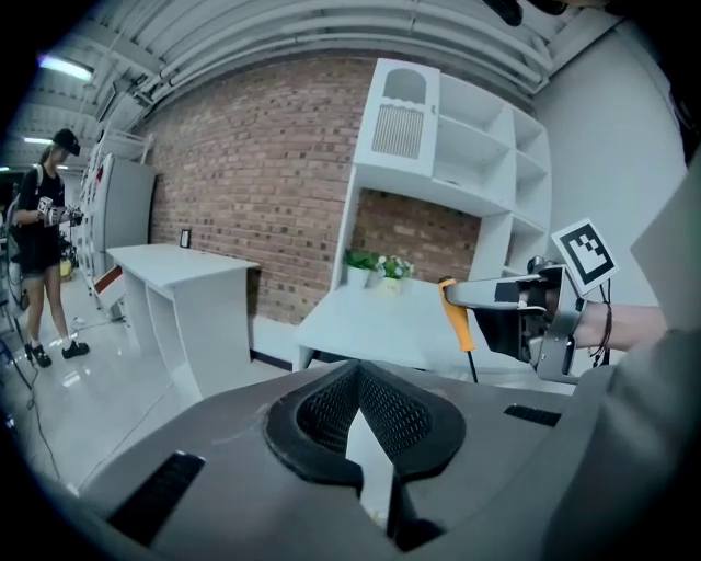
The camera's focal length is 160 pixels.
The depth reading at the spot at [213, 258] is 89.0 cm.
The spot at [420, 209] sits 85.3 cm from the camera.
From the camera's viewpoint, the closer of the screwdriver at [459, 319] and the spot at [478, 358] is the screwdriver at [459, 319].
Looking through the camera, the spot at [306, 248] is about 94.8 cm away.
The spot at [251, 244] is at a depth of 96.7 cm.
